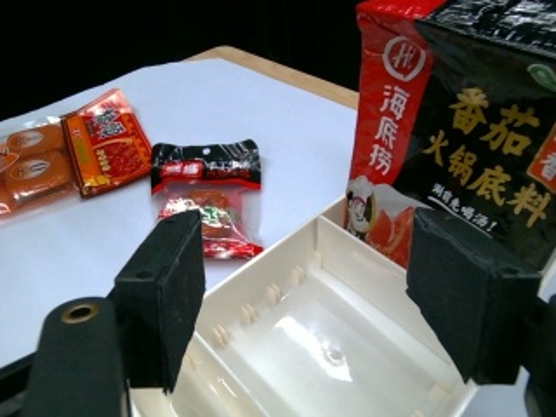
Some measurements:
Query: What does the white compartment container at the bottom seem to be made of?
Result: It seems to be made of glossy white plastic.
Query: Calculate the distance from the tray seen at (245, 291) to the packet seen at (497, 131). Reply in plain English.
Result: The distance is about 0.177 m.
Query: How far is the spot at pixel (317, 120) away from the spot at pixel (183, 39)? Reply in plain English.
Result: 1.166 m or so.
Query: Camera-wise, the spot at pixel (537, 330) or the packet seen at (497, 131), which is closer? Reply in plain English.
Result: The spot at pixel (537, 330) is in front.
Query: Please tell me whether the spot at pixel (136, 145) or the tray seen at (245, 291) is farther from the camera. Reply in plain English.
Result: Farther: the spot at pixel (136, 145)
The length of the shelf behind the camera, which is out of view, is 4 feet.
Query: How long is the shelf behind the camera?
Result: The shelf behind the camera is 4 feet long.
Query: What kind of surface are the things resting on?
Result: They are resting on a pale, whitish tabletop with a wooden-looking edge.
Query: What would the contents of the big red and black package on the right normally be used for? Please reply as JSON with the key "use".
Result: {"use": "making a tomato-flavoured hot pot soup base"}
